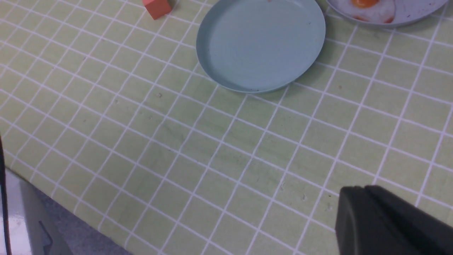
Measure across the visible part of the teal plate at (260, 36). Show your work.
Physical size ≈ 18.5 cm
Edges: (196, 46), (322, 46)
Apparent size = 322 - 196 = 126 px
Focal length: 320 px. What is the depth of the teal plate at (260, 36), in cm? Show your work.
Distance from the camera = focal length × physical size / apparent size = 320 × 18.5 / 126 = 47.0 cm
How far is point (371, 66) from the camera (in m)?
0.430
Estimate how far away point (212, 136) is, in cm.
44.9
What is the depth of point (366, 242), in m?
0.083
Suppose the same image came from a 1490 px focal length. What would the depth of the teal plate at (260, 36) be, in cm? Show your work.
Distance from the camera = focal length × physical size / apparent size = 1490 × 18.5 / 126 = 218.8 cm
